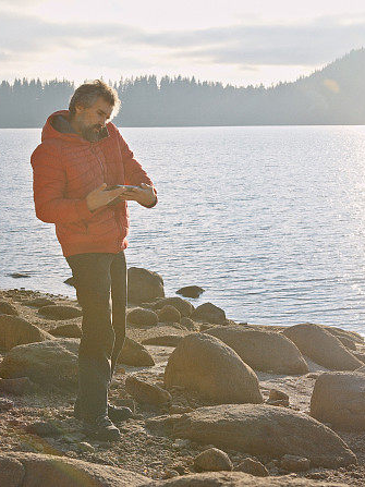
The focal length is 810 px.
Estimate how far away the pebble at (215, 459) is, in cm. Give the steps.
Edge pixels: (192, 465), (233, 464)
Actual span ≈ 30.9 cm
Span in pixels = √((233 − 192)² + (465 − 464)²) = 41 px
Depth = focal length × actual span ÷ span in pixels = 810 × 30.9 ÷ 41 = 610.5 cm
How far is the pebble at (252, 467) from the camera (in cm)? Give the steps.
Edge pixels: (236, 464), (269, 474)
Actual span ≈ 26.0 cm
Span in pixels = √((269 − 236)² + (474 − 464)²) = 34 px
Depth = focal length × actual span ÷ span in pixels = 810 × 26.0 ÷ 34 = 619.4 cm
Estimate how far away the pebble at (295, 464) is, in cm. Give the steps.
Edge pixels: (279, 461), (310, 466)
Actual span ≈ 25.5 cm
Span in pixels = √((310 − 279)² + (466 − 461)²) = 31 px
Depth = focal length × actual span ÷ span in pixels = 810 × 25.5 ÷ 31 = 666.3 cm
